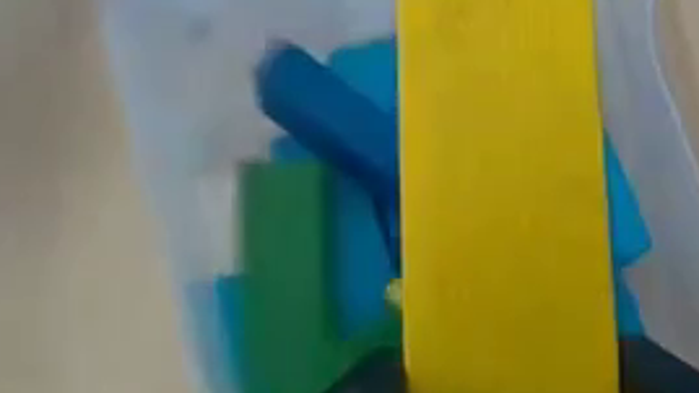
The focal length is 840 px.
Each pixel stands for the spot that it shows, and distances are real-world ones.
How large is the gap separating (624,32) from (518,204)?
0.225 m

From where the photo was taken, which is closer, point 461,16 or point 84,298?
point 461,16

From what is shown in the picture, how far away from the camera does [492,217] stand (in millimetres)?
99

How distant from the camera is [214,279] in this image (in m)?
0.259

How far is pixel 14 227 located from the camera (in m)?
0.262

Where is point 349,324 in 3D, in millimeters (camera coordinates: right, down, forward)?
(0, 35, 230)

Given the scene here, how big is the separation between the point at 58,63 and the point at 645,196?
19.9 cm

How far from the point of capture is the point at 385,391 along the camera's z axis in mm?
85

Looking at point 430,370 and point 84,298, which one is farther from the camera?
point 84,298

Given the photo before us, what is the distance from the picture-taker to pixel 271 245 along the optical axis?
0.234 meters

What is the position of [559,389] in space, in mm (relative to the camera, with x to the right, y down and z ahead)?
(24, 22, 92)

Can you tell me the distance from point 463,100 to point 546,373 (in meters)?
0.035

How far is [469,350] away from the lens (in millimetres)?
95

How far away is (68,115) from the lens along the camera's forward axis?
27.4 cm

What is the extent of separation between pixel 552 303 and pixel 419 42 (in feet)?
0.120

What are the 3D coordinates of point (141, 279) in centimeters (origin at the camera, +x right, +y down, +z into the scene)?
(-6.3, 2.6, 26.0)

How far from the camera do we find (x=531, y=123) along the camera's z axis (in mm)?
102

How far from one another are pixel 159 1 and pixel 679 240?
19.3 cm

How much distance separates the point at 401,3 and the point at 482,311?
41 millimetres

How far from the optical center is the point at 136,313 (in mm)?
256
